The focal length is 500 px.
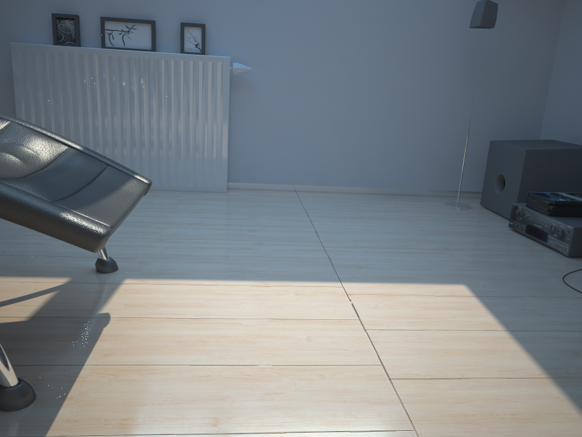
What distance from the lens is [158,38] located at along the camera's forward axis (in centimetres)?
295

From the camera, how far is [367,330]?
1.46m

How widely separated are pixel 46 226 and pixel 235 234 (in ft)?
4.21

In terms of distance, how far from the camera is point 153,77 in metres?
2.88

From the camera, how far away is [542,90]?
10.7 ft

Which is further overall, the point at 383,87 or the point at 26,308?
the point at 383,87

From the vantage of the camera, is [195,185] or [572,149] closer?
[572,149]

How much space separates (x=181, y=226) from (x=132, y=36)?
1.27m

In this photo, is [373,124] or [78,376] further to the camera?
[373,124]

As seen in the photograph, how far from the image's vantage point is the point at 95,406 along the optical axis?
1.06m

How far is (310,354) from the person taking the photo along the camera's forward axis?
4.30 ft

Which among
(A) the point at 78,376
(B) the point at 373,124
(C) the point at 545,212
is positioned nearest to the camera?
(A) the point at 78,376

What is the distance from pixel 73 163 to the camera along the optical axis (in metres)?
1.44

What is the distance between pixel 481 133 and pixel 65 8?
263 cm

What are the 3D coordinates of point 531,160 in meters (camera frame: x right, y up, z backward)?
(1.28, 0.31, -2.69)

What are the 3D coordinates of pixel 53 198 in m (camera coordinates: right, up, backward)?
(-0.53, 0.04, -1.12)

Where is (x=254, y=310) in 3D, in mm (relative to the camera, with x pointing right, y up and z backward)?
(-110, -282, -1538)

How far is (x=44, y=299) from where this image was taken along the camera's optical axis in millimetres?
1534

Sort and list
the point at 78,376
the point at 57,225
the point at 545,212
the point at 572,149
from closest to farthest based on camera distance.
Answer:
the point at 57,225
the point at 78,376
the point at 545,212
the point at 572,149

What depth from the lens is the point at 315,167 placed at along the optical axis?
10.6 feet

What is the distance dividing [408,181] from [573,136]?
995 millimetres

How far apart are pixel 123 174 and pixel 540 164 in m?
2.19

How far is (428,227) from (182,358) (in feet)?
5.54
